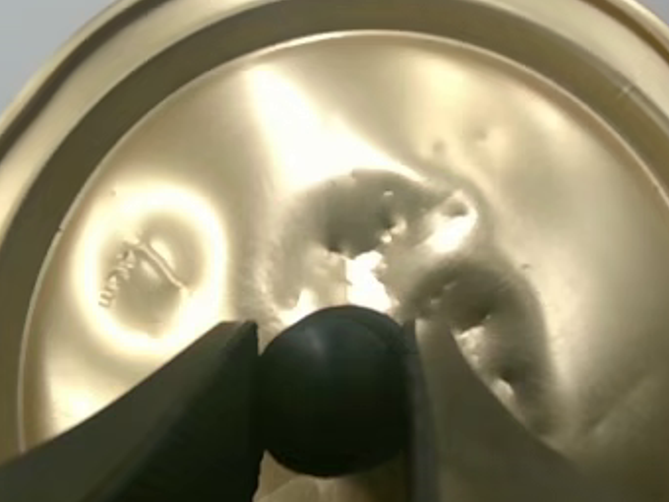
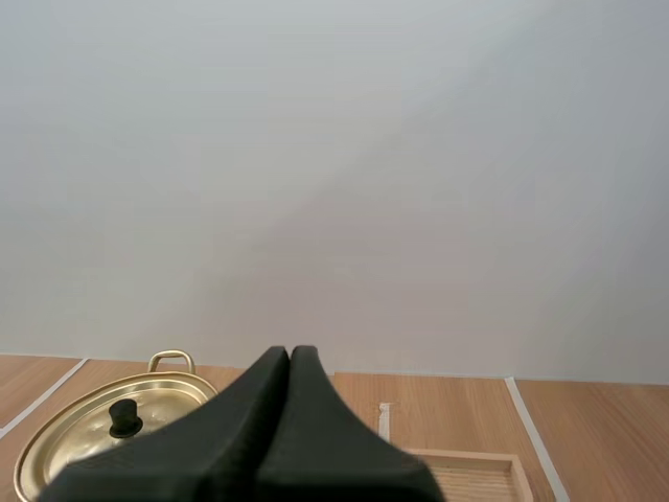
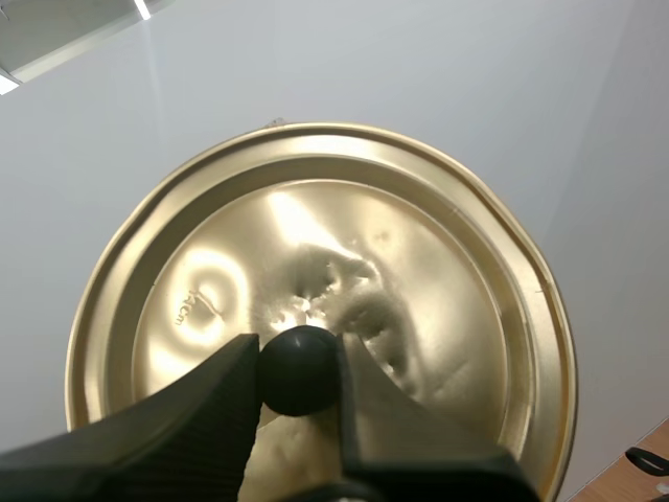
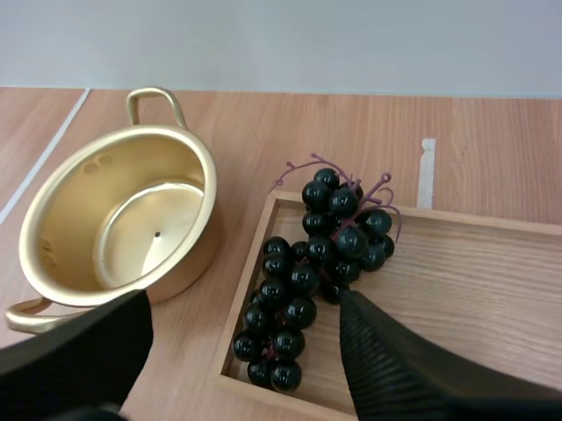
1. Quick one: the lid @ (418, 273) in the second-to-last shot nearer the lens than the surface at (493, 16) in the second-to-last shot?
Yep
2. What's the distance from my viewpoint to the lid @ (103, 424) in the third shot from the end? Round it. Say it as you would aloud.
Thirty-eight centimetres
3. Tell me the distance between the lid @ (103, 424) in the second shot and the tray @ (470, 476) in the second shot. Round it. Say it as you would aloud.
Thirty-five centimetres
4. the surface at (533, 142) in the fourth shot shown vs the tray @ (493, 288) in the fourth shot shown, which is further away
The surface at (533, 142) in the fourth shot shown
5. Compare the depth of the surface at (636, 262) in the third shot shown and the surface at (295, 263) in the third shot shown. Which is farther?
The surface at (636, 262) in the third shot shown
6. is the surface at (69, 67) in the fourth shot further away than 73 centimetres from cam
Nope
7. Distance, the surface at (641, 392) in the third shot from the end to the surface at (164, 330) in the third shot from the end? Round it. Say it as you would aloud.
Sixty-three centimetres
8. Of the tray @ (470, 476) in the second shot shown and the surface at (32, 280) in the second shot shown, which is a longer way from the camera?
The surface at (32, 280) in the second shot shown
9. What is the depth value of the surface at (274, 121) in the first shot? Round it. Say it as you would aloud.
Fifteen centimetres
